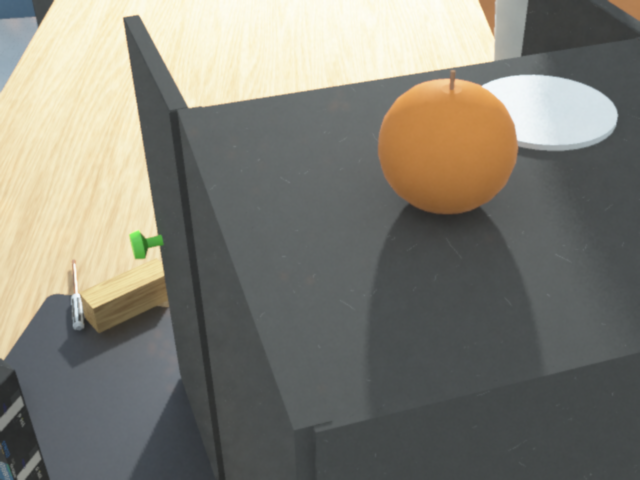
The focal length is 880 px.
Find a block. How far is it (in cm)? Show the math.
Position in the image: (124, 295)
Endpoints: (117, 276), (134, 315)
Size in pixels = √((134 - 117)² + (315 - 276)²) = 43 px
True size ≈ 5.1 cm
Distance = focal length × true size / size in pixels = 880 × 5.1 / 43 = 104.4 cm
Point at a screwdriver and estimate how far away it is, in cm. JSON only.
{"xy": [76, 302], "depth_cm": 104.7}
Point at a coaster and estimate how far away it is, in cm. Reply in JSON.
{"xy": [555, 111], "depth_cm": 56.8}
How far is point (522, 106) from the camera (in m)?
0.574
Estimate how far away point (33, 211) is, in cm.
122.7
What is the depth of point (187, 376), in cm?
88.6
